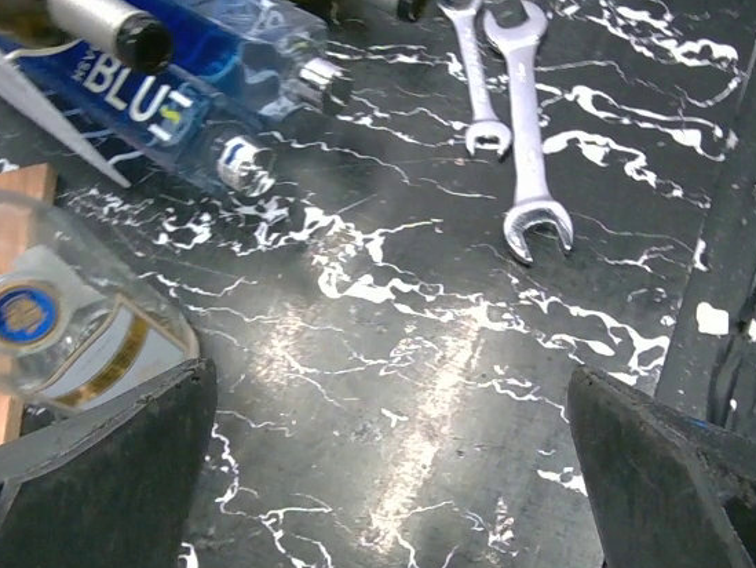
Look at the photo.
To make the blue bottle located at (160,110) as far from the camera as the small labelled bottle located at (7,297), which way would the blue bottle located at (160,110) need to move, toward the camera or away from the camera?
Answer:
toward the camera
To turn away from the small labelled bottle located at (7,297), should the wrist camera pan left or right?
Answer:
right
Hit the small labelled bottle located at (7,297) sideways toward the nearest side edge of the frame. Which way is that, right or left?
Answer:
left
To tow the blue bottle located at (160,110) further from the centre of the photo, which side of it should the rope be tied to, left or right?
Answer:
left
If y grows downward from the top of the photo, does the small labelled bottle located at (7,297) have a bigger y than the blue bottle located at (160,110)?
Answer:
yes
